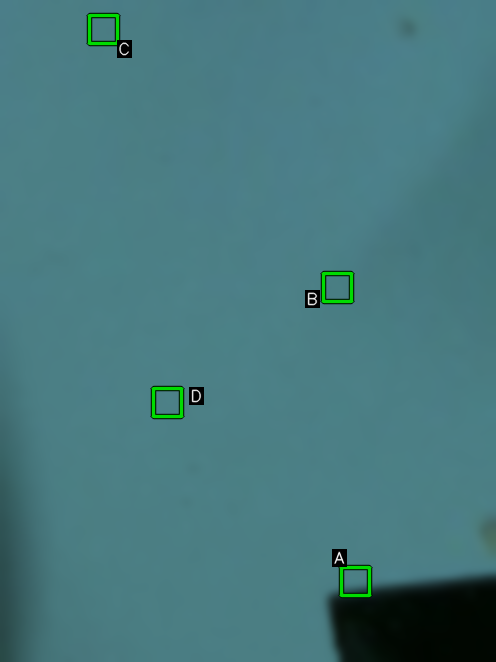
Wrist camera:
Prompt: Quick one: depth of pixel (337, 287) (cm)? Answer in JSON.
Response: {"answer_cm": 14.1}

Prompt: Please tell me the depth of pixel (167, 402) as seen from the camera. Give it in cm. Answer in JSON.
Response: {"answer_cm": 16.8}

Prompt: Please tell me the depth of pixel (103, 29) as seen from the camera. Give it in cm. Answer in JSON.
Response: {"answer_cm": 15.2}

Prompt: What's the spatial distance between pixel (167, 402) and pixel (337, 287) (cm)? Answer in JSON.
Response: {"answer_cm": 4.1}

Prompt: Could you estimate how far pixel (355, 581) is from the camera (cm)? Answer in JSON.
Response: {"answer_cm": 15.6}

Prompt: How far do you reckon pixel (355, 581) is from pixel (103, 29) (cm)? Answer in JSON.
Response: {"answer_cm": 9.3}

